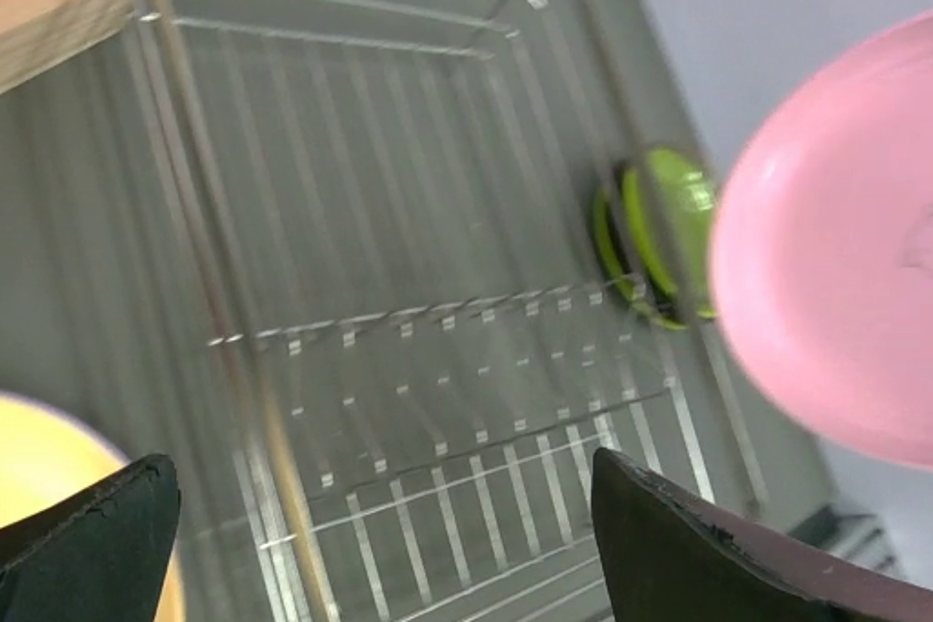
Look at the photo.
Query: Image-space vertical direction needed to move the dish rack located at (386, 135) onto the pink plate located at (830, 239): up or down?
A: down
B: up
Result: A
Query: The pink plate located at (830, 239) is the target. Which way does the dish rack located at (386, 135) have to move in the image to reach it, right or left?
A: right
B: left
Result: A
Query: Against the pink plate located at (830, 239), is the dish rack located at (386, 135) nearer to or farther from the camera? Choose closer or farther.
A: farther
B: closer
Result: A
